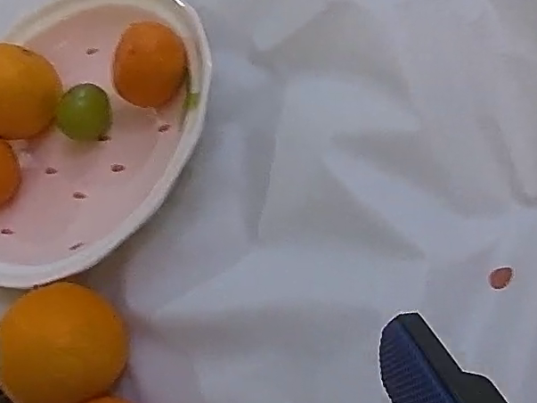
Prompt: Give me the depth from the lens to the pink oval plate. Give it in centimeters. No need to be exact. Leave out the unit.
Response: 26

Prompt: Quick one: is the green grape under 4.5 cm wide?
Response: yes

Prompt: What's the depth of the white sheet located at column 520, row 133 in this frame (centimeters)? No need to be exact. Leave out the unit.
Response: 20

